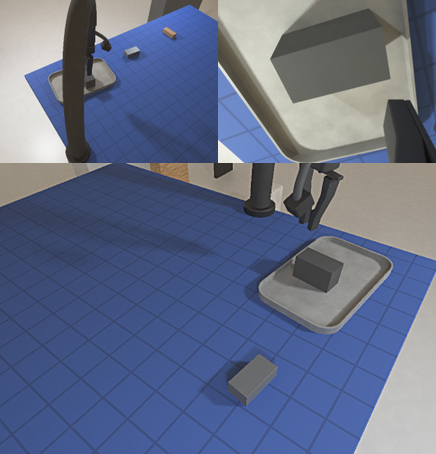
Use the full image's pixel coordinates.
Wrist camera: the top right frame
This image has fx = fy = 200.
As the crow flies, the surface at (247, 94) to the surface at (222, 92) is 33 mm.
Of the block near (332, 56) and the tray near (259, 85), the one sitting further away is the tray.
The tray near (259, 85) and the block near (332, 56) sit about 112 mm from each other.
